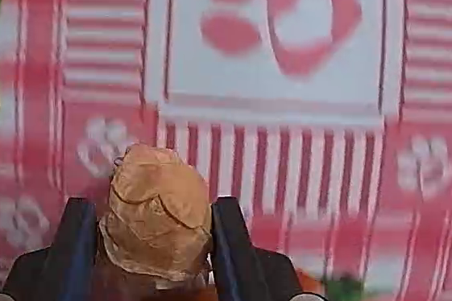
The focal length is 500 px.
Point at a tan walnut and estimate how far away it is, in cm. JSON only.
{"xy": [154, 219], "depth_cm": 10.9}
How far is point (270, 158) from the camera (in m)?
0.140
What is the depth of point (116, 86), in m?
0.147
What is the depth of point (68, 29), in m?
0.148
